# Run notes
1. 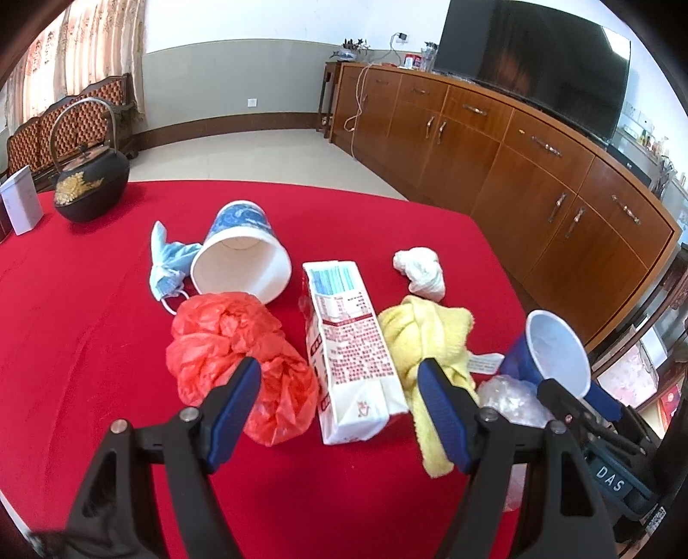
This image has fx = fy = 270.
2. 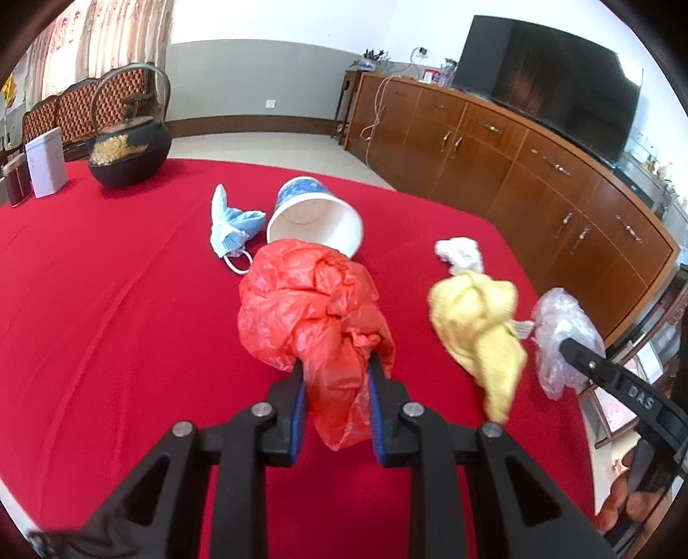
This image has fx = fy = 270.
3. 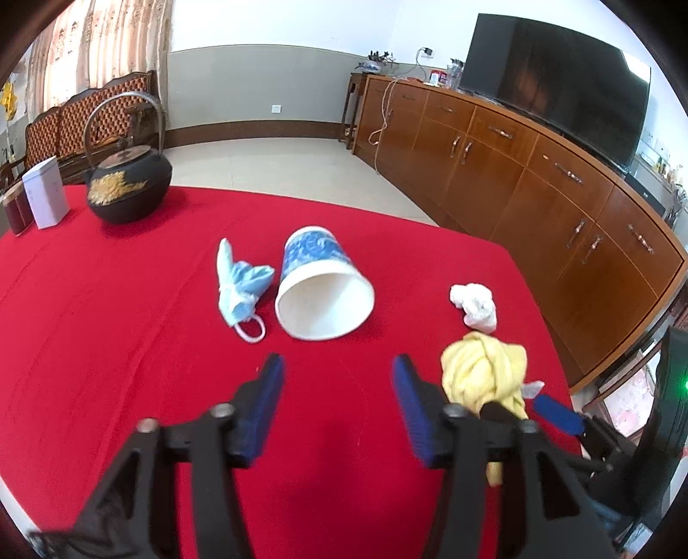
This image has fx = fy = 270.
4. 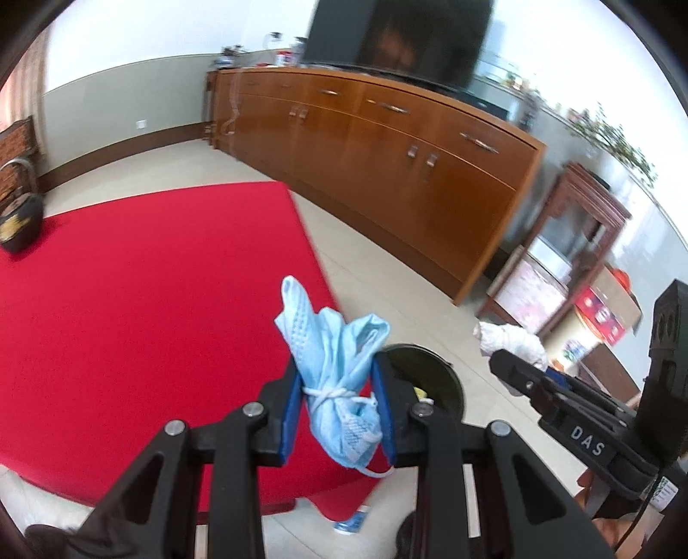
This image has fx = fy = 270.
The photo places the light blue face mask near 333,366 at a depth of 10.7 centimetres.
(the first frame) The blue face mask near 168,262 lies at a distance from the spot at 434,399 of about 21.3 centimetres.
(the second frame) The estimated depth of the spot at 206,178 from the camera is 31.6 centimetres.
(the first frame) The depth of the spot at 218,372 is 11.8 centimetres.
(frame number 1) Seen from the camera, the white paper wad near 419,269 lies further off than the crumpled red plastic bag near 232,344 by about 10.2 centimetres.
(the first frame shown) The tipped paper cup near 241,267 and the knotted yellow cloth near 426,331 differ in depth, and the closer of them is the knotted yellow cloth.
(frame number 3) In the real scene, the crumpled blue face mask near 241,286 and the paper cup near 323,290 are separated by 6.7 centimetres, point to point.
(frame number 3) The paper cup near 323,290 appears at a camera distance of 19.9 centimetres.
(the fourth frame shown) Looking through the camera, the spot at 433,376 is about 56.1 centimetres away.
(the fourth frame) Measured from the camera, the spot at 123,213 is 34.5 centimetres away.
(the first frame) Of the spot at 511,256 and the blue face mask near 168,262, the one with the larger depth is the spot at 511,256.
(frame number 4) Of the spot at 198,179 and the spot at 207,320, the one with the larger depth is the spot at 198,179.
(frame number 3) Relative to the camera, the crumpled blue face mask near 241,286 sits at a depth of 20.3 centimetres.
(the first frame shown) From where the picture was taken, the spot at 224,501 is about 10.6 centimetres away.
